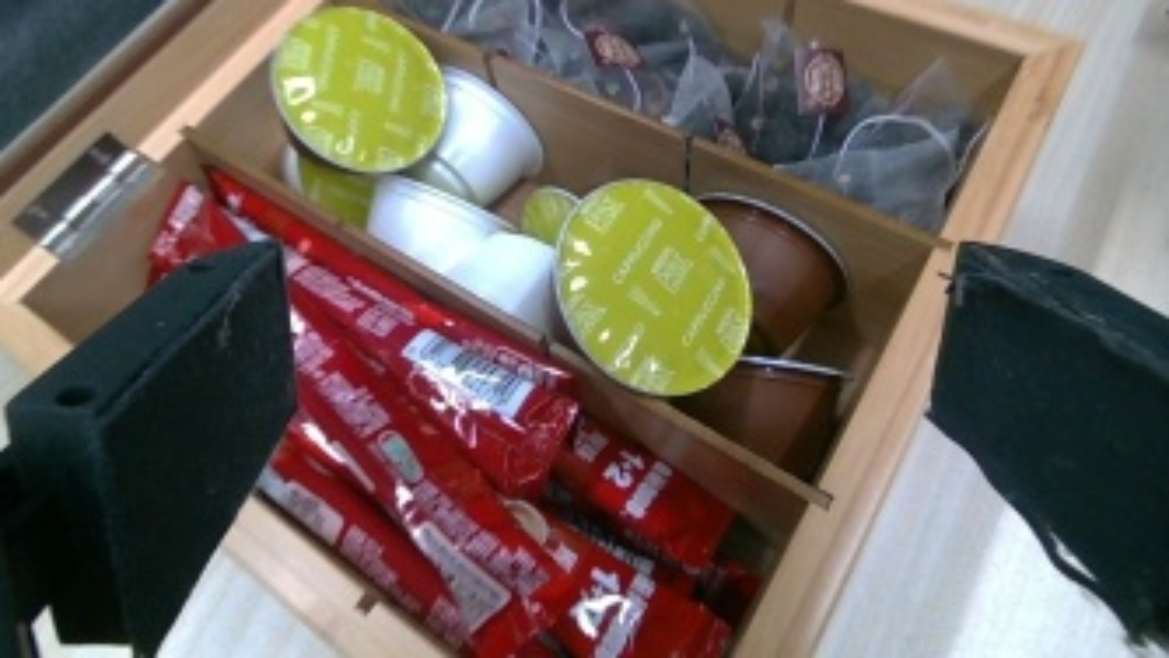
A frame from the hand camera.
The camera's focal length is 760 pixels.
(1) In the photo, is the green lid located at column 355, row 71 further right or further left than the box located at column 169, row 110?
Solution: right
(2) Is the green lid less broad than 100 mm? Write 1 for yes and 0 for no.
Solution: 1
